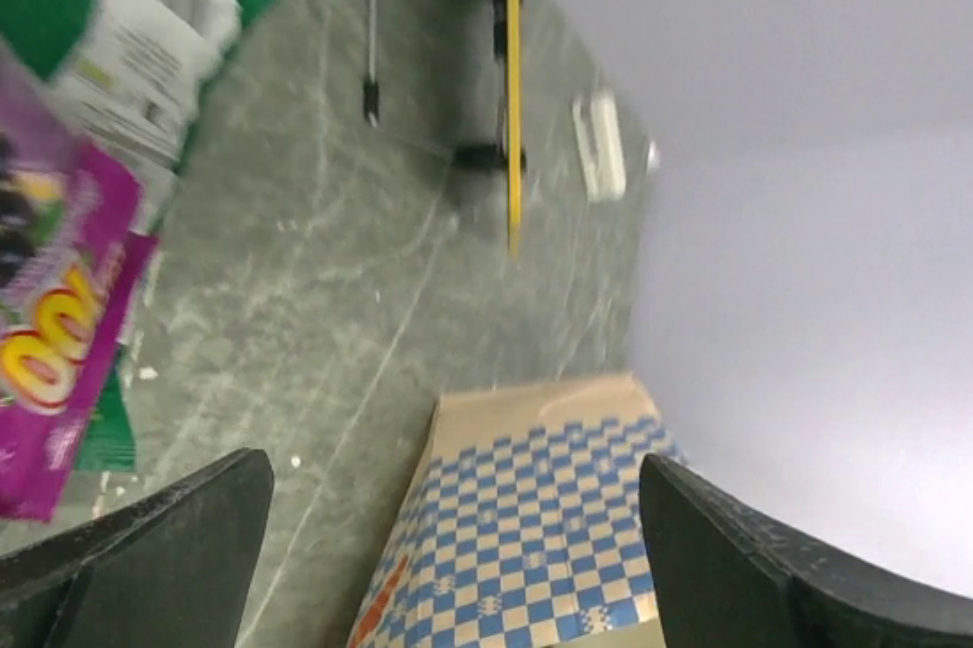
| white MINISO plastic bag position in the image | not visible |
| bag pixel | (535, 538) |
